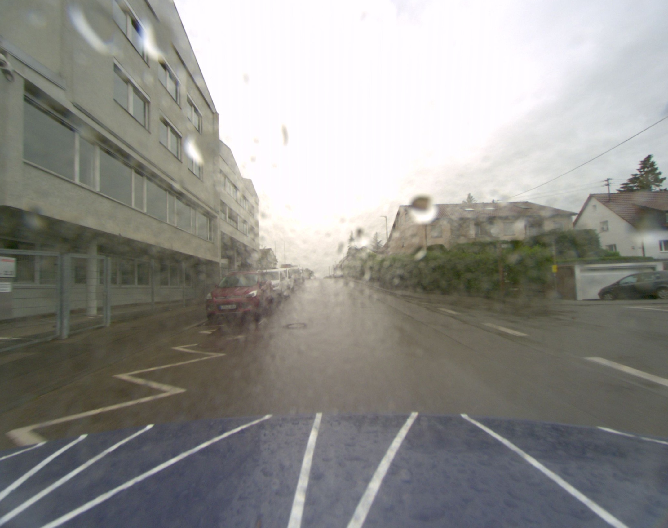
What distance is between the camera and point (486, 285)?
47.1ft

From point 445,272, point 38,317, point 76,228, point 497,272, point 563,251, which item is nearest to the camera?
point 76,228

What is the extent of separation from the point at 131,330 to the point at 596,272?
976 inches

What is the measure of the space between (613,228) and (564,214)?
749cm

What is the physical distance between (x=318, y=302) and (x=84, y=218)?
9958 millimetres

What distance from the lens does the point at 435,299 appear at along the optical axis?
14451 mm

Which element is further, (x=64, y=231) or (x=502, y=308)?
(x=502, y=308)

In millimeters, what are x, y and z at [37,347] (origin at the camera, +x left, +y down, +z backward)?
(6526, 1836, -5822)

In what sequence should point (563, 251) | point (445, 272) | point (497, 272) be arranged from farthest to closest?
point (563, 251) > point (445, 272) > point (497, 272)

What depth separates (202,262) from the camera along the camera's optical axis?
20.2m

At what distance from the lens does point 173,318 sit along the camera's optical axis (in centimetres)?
1024

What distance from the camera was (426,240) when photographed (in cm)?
2892

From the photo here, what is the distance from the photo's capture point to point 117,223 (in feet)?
36.0

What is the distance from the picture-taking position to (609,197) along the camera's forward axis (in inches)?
1345

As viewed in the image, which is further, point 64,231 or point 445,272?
point 445,272

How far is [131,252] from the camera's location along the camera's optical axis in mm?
13620

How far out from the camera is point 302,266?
4111 centimetres

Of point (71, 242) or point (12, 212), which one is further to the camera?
point (71, 242)

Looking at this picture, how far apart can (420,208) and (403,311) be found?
996 inches

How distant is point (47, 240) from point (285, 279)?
1084 cm

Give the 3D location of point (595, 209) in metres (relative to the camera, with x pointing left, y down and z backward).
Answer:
(-30.32, -6.27, -34.70)

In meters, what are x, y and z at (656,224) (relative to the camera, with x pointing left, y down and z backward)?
(-32.88, -4.04, -30.80)

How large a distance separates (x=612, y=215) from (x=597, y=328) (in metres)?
35.2
